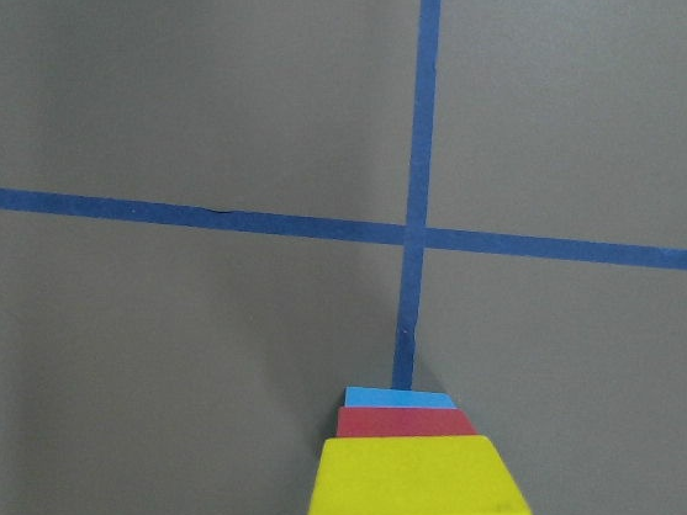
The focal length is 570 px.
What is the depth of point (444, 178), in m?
0.282
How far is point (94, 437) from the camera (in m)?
0.278
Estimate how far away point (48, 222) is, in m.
0.278
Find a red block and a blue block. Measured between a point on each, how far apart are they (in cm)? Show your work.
Red block: at (360, 421), depth: about 21.7 cm
Blue block: at (357, 397), depth: about 26.9 cm
Difference across the image: about 0.6 cm
Depth difference = 26.9 - 21.7 = 5.2 cm
Total distance = sqrt(difference across the image^2 + depth difference^2) = sqrt(0.6^2 + 5.2^2) = 5.2 cm
